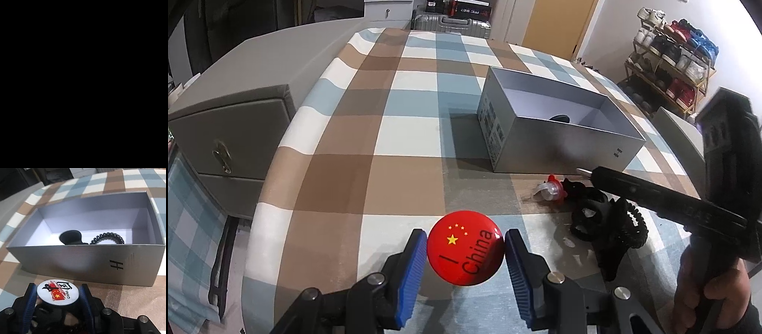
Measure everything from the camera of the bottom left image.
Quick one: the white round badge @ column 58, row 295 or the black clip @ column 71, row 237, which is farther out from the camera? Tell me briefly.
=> Looks like the black clip.
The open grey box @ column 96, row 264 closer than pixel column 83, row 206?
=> yes
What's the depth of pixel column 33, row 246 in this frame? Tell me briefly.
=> That's 12.7cm.
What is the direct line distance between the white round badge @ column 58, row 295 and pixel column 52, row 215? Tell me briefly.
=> Best guess: 14.8cm.
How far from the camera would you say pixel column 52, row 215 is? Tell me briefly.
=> Around 21.1cm.
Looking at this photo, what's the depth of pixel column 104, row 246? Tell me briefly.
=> Its depth is about 9.9cm.
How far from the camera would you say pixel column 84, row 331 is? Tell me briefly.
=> 9.8cm or so.
